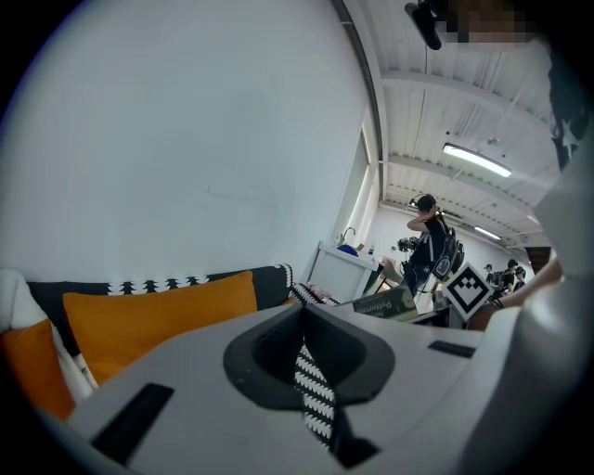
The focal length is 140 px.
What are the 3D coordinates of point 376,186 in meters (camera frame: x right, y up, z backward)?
(2.128, 1.390, -3.413)

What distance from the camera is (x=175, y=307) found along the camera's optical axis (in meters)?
0.257

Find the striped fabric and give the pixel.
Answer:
[316, 394]

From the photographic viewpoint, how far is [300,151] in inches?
25.05

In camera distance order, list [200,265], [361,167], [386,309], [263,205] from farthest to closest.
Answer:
[361,167] > [263,205] > [200,265] > [386,309]

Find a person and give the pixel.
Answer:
(429, 246)

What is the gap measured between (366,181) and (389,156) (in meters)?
0.756

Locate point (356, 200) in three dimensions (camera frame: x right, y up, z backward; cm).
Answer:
(114.7, 70.7, -258.0)

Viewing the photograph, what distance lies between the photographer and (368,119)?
4.762 ft

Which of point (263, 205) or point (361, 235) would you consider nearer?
point (263, 205)

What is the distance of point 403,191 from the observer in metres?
3.551

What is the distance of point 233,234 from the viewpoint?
1.611ft

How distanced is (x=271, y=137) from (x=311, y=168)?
0.333 m

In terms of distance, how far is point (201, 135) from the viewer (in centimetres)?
29.2

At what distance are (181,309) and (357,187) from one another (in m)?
2.727

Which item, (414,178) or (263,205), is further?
(414,178)

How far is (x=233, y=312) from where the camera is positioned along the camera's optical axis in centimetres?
37.3

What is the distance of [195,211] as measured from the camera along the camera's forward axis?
35.4 centimetres

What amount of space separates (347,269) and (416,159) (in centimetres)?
288.0
